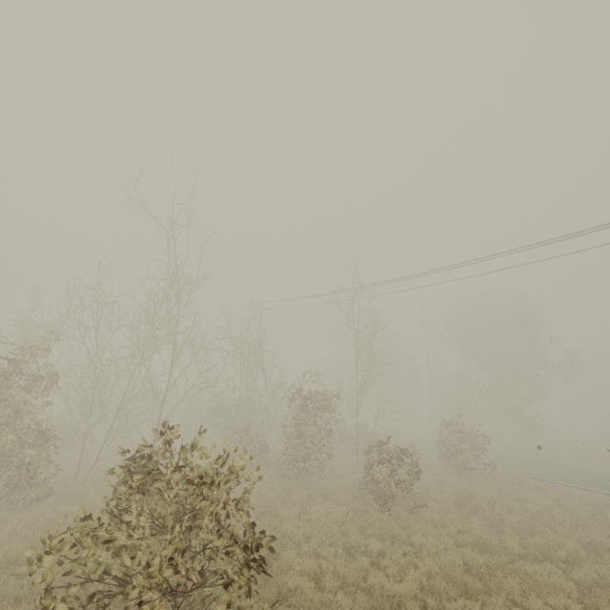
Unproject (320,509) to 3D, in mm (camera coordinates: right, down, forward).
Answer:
(551, 7169, 10695)

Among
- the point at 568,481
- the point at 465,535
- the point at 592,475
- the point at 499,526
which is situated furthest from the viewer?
the point at 592,475

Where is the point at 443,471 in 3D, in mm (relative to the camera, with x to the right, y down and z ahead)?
(7914, 9492, 17406)

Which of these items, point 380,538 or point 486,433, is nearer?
point 380,538

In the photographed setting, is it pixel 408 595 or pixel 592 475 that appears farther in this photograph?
pixel 592 475

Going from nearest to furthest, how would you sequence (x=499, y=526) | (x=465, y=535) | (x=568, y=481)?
(x=465, y=535) → (x=499, y=526) → (x=568, y=481)

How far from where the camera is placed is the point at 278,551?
8133 millimetres

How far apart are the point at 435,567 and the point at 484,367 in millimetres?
29578

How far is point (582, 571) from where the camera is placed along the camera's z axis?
7.60 m

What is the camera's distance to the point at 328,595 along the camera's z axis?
22.1 feet

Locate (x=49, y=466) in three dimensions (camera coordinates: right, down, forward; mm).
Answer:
(-8423, 5318, 10039)

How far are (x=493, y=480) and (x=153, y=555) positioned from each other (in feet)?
58.7

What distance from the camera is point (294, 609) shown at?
19.9 ft

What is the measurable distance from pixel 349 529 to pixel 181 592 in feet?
23.6

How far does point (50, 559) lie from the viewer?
420cm

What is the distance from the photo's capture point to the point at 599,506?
12.6 m

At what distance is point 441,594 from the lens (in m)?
6.83

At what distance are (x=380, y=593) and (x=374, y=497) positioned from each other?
6.25 m

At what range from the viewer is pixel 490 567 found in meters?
8.30

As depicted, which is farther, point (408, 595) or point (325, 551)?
point (325, 551)

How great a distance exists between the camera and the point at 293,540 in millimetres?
8945
